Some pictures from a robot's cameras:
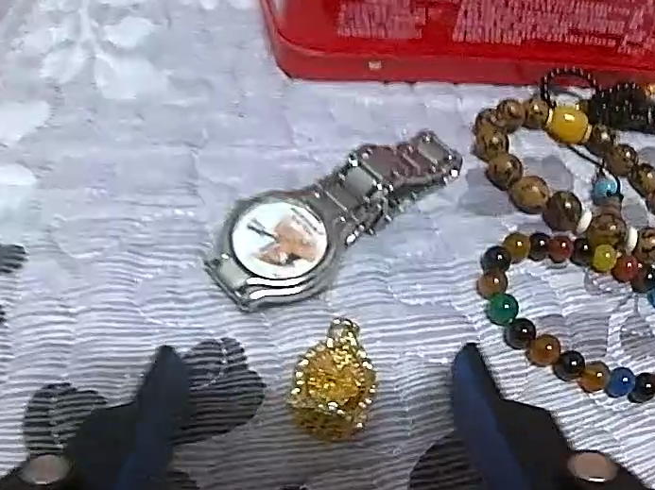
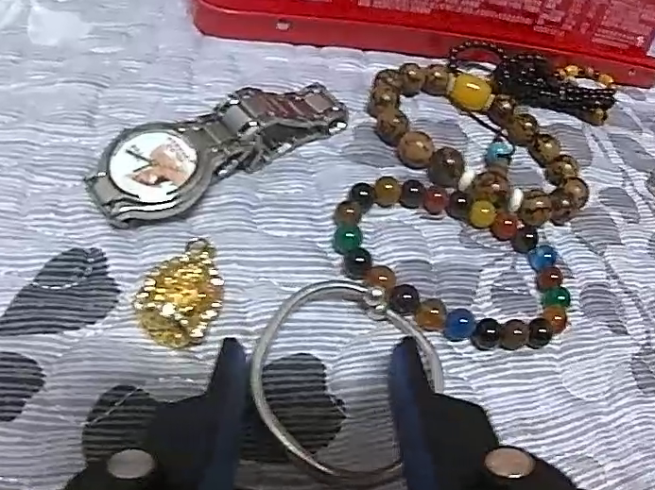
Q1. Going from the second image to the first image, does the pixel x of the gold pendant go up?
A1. yes

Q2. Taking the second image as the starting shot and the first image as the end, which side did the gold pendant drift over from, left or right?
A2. left

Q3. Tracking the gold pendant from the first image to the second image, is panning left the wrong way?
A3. no

